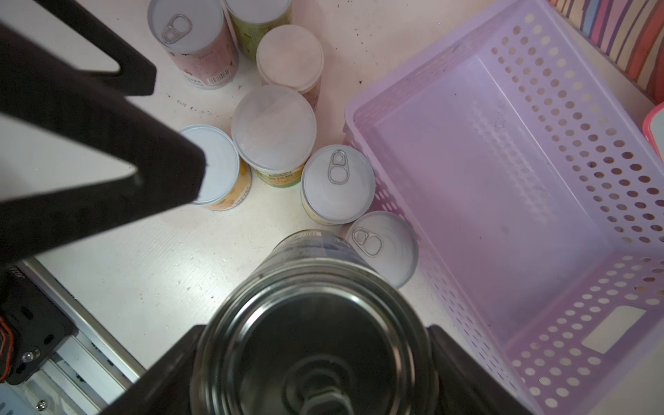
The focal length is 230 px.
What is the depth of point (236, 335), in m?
0.082
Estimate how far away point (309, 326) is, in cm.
8.6
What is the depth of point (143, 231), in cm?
26.8
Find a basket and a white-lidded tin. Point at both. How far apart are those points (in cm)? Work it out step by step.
Basket: pixel (517, 167), depth: about 31.9 cm
White-lidded tin: pixel (337, 176), depth: about 23.5 cm
Offset in the image plane: about 25.4 cm
Depth offset = 31.9 - 23.5 = 8.4 cm
Total distance = sqrt(offset in the image plane^2 + depth offset^2) = sqrt(25.4^2 + 8.4^2) = 26.8 cm
